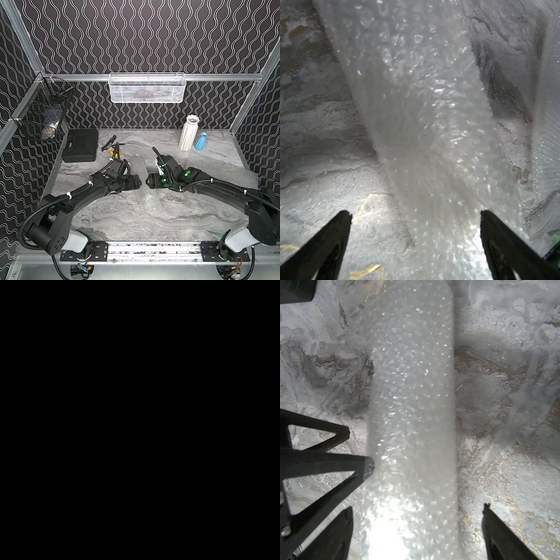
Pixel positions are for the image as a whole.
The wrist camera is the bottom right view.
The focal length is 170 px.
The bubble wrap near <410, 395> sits 10cm from the gripper's fingertips.
